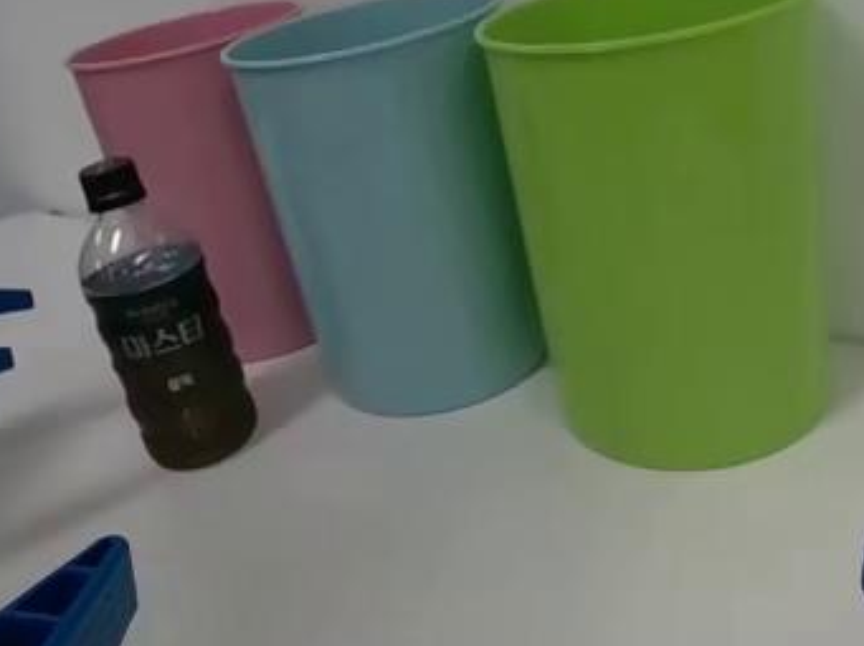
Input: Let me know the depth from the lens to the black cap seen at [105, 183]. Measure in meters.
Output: 0.538 m
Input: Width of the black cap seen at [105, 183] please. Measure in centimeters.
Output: 3.0 cm
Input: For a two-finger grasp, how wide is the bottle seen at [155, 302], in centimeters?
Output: 6.5 cm
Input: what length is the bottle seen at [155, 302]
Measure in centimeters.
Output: 18.4 cm
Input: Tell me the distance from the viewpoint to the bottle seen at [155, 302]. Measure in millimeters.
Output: 544 mm
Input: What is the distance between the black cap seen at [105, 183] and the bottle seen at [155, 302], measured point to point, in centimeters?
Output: 7.0 cm
